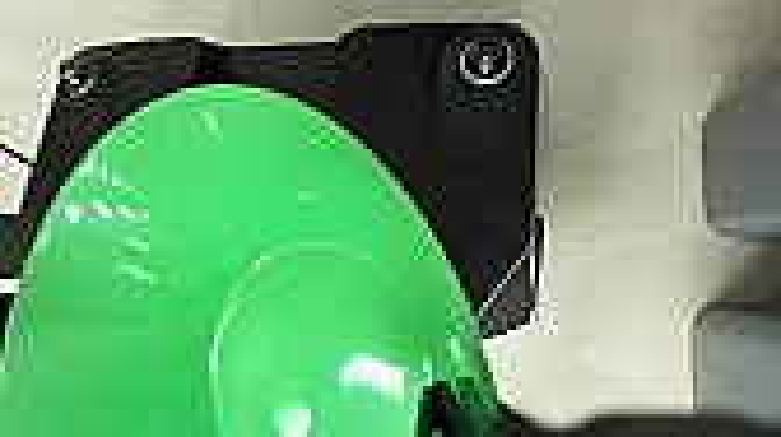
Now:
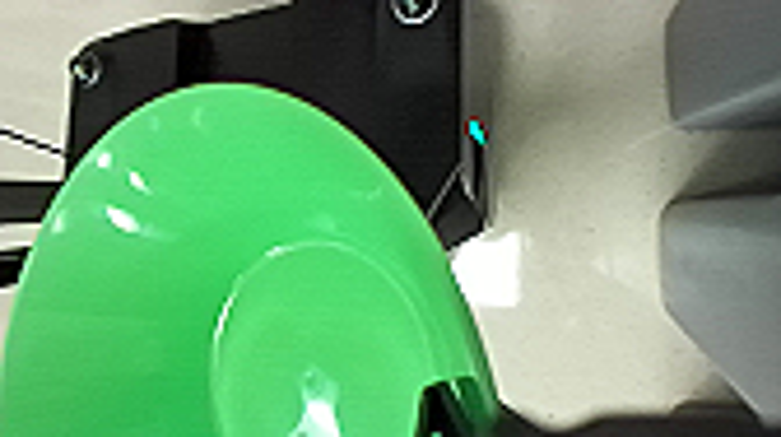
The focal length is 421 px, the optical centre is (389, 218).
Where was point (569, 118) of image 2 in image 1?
[602, 206]
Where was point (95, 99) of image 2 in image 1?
[83, 110]
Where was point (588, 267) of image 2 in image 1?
[613, 370]
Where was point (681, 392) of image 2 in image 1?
out of view
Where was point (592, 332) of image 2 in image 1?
out of view
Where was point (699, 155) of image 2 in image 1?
[735, 262]
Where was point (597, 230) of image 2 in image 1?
[625, 329]
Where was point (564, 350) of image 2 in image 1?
out of view
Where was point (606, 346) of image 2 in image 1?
out of view
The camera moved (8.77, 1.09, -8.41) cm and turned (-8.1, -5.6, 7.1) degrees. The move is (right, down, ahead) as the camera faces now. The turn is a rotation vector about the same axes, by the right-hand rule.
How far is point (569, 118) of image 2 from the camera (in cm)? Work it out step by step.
Same point in image 1: (602, 206)
Lens distortion: small
Without the rotation = (602, 206) rotated by (8.1, 5.6, -7.1) degrees = (654, 112)
Disparity in x = 654 - 569 = 85 px
Pixels from centre = 654 - 389 = 265 px
Depth = (focal length * move right - pixels from centre * move ahead) / disparity = (421 * 8.77 - 265 * (-8.41)) / 85 = (3692.17 - (-2228.65)) / 85 = 5920.82 / 85 = 69.7 cm
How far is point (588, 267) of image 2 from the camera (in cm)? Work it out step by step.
Same point in image 1: (613, 370)
Lens distortion: small
Without the rotation = (613, 370) rotated by (8.1, 5.6, -7.1) degrees = (674, 281)
Disparity in x = 674 - 588 = 86 px
Pixels from centre = 674 - 389 = 285 px
Depth = (focal length * move right - pixels from centre * move ahead) / disparity = (421 * 8.77 - 285 * (-8.41)) / 86 = (3692.17 - (-2396.85)) / 86 = 6089.02 / 86 = 70.8 cm
